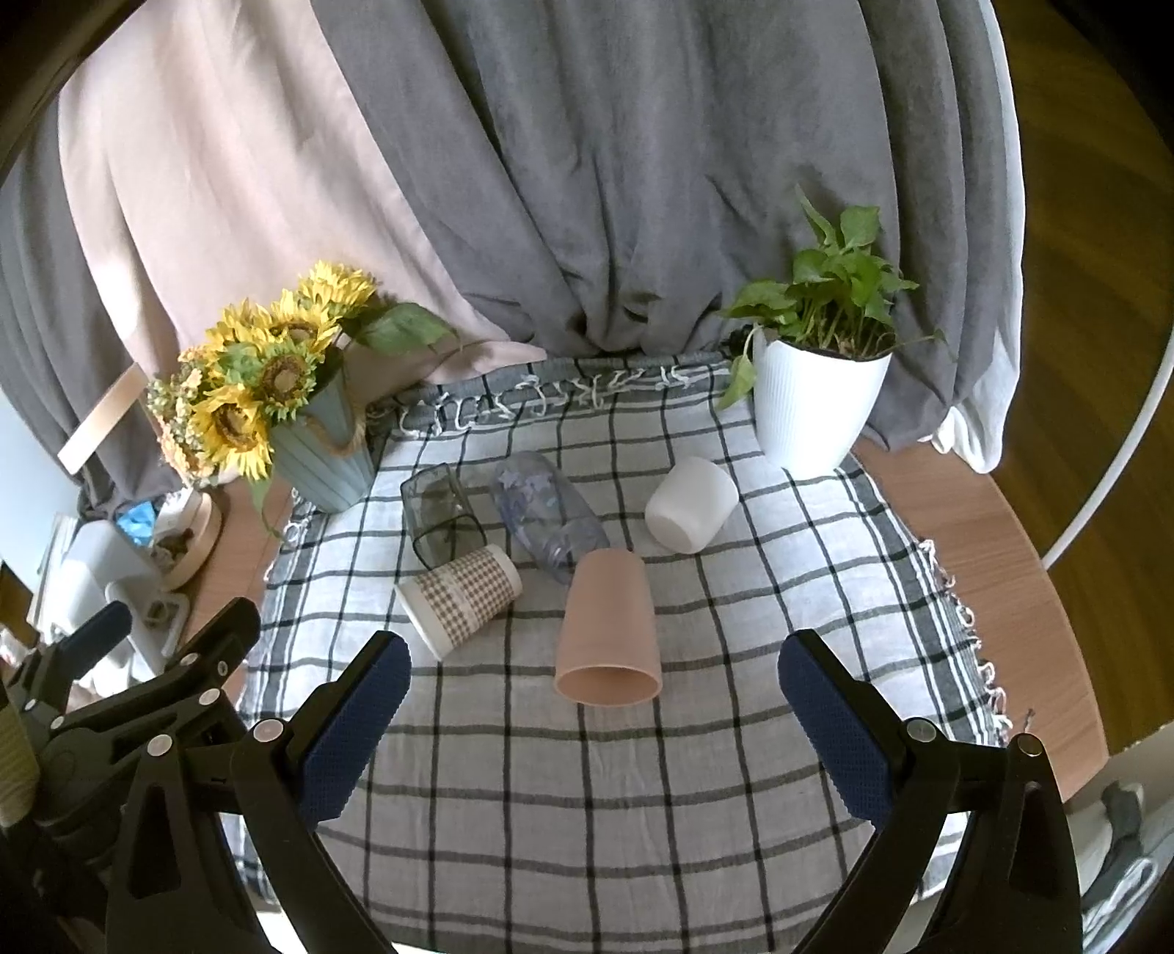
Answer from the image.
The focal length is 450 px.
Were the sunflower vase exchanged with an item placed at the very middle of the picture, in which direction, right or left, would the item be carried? Left.
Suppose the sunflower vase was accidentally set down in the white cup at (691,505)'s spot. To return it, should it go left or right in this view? Left.
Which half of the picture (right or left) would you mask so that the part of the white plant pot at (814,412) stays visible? Left.
